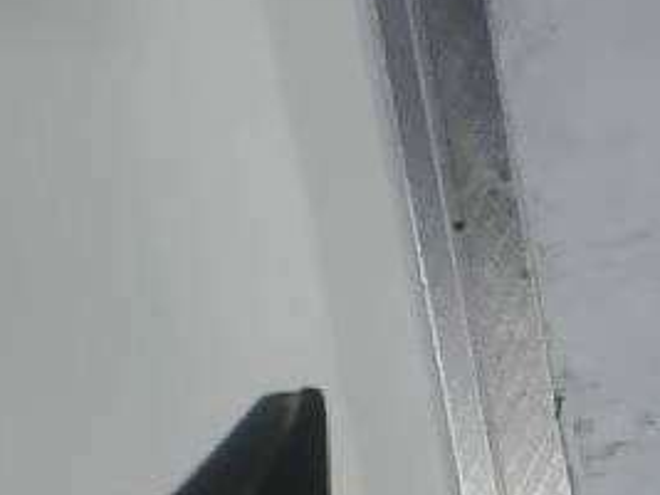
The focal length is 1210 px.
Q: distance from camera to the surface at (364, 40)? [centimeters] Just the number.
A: 17.7
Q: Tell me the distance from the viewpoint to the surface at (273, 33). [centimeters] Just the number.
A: 17.7
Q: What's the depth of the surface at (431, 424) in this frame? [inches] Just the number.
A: 7.6
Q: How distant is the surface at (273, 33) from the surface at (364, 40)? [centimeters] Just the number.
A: 1.3
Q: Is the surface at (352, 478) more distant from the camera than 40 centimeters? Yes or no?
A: No
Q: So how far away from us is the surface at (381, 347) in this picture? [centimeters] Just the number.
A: 18.9
